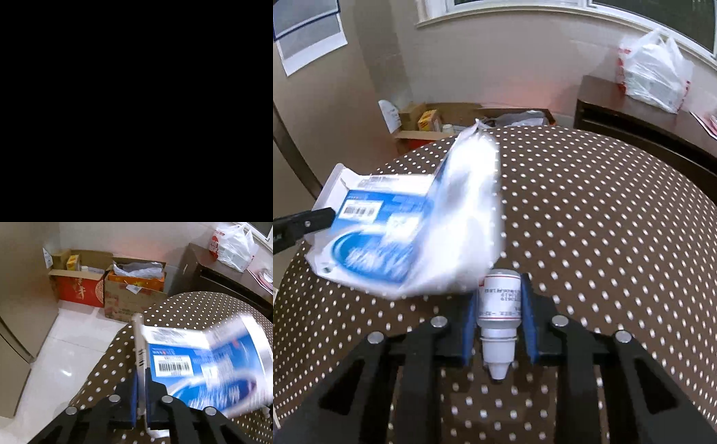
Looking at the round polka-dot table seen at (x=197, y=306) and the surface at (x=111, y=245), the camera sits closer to the round polka-dot table seen at (x=197, y=306).
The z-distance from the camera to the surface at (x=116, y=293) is 89 cm.
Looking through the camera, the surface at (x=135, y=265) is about 83 cm away.
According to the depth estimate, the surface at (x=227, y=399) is 12 cm from the camera.
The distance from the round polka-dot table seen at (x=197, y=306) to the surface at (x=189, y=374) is 13 cm.
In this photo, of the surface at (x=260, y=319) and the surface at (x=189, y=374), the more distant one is the surface at (x=260, y=319).
